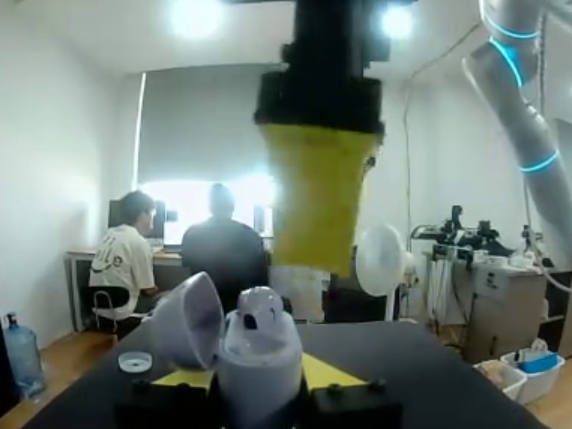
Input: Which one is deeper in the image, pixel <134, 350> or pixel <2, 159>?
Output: pixel <2, 159>
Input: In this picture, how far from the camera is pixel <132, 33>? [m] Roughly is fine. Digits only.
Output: 2.1
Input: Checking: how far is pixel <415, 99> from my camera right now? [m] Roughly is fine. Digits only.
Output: 2.9
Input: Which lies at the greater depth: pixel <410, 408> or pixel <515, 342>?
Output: pixel <515, 342>
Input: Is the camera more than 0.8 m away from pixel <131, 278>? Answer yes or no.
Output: yes
